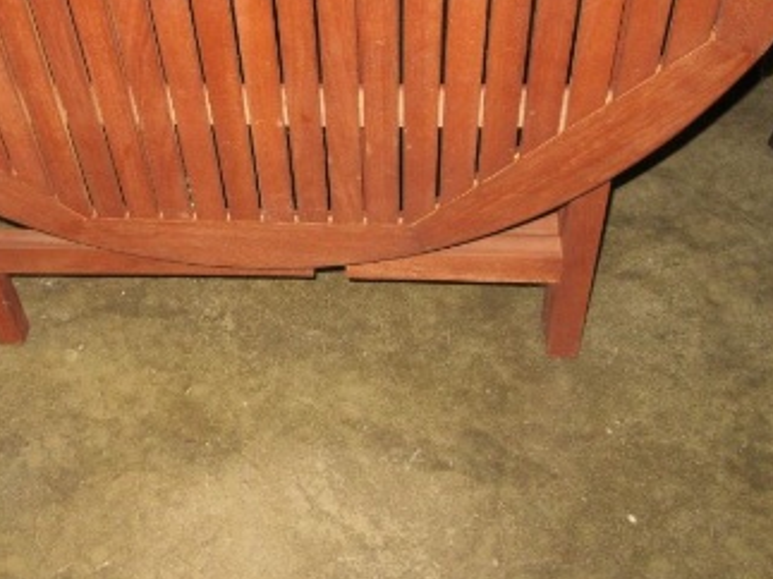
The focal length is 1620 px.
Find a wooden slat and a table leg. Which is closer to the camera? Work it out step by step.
Wooden slat: pixel (223, 87), depth ≈ 172.2 cm
Table leg: pixel (575, 271), depth ≈ 196.5 cm
Compare the depths: 172.2 < 196.5
Closer: wooden slat
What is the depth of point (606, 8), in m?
1.610
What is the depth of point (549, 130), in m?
1.738
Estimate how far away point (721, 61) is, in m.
1.638
